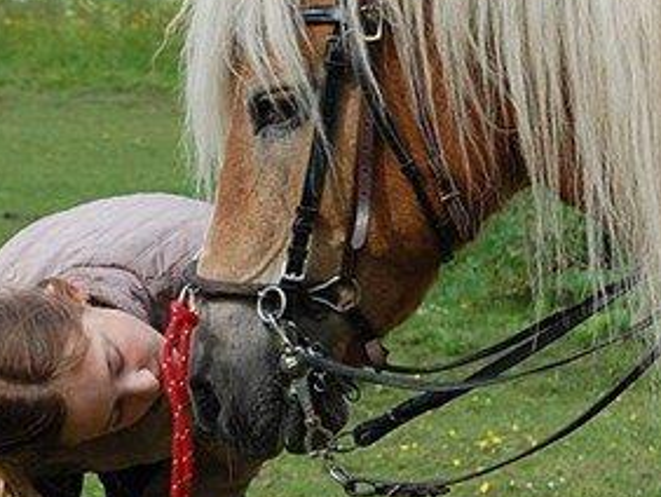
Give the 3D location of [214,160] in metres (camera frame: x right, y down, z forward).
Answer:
(-0.21, -0.16, 3.19)

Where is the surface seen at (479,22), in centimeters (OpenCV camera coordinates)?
(26, -39, 294)

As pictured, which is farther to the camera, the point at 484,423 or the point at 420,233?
the point at 484,423

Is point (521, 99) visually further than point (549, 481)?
No

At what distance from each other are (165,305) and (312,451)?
62cm

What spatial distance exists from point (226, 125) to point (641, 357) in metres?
0.85

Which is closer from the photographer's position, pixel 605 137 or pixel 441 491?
pixel 605 137

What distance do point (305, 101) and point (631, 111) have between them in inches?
22.2

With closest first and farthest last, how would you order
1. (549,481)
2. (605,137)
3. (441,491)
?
(605,137), (441,491), (549,481)

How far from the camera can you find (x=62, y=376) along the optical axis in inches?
131

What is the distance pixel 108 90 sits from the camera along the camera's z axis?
1969 centimetres

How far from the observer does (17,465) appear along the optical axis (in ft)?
11.4

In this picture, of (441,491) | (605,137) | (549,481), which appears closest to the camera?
(605,137)

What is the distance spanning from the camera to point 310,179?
2981 millimetres

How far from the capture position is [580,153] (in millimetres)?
2934

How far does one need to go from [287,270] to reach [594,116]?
599 millimetres

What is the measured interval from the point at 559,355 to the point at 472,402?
24.8 inches

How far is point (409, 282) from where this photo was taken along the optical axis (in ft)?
10.4

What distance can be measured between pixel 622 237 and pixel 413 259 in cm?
40

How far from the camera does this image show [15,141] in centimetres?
1617

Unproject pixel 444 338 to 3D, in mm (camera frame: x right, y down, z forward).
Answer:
(605, 480, 9116)

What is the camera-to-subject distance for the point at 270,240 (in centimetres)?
302

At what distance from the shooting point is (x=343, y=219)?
304 cm
